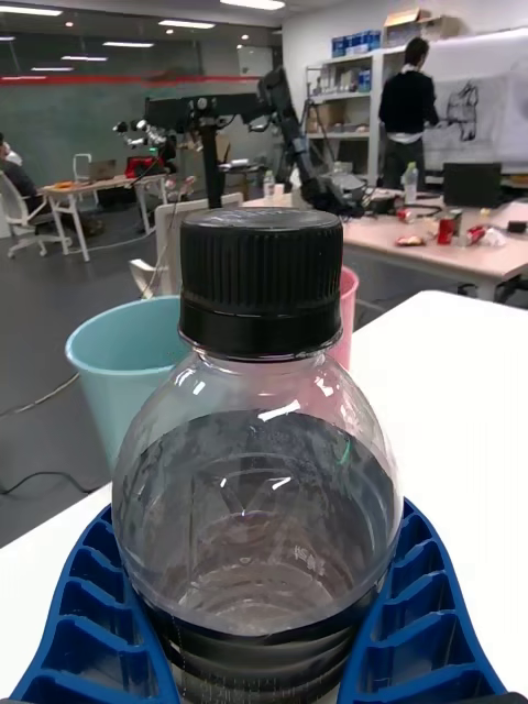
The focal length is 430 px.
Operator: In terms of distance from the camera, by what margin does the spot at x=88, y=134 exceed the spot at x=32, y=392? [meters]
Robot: Approximately 4.06 metres.
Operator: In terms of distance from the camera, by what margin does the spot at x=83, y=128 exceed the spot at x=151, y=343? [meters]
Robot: Approximately 5.86 metres.
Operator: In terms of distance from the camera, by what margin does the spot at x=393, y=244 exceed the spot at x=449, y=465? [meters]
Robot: Approximately 1.20 metres.
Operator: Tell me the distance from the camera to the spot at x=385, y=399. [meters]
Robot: Approximately 0.66 metres.
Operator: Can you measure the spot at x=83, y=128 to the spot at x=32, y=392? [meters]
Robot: Approximately 5.52 metres.
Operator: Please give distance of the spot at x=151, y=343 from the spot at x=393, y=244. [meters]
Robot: Approximately 1.45 metres.
